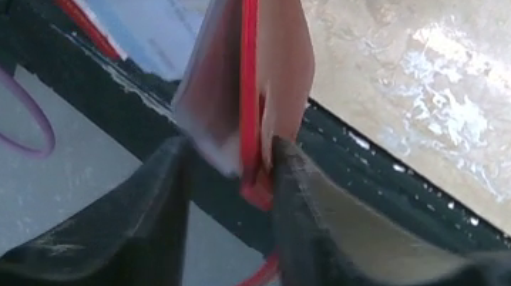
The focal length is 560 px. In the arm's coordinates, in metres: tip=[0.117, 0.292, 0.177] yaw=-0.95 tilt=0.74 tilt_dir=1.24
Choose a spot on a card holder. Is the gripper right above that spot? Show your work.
Card holder: at (248, 70)
Going straight down, the gripper lands at: (380, 33)
Error right in the image ~ 0.010 m, after correcting for the viewing angle (in raw pixels, the point is left of the landing spot)
Error up in the image ~ 0.026 m, after correcting for the viewing angle (in raw pixels, the point is below the landing spot)
Image right, in the arm's axes = (cos(yaw), sin(yaw)) = (cos(-0.95), sin(-0.95)) = (0.582, -0.813)
Image up, in the arm's axes = (-sin(yaw), cos(yaw)) = (0.813, 0.582)
Move = error right * image right + error up * image up = 0.010 * (0.582, -0.813) + 0.026 * (0.813, 0.582) = (0.027, 0.007) m
Target = tip + move = (0.117, 0.292) + (0.027, 0.007) = (0.144, 0.299) m
Distance to move = sqrt(0.027**2 + 0.007**2) = 0.028 m
Lined up (within 0.02 m)? 0.028 >= 0.02, so no
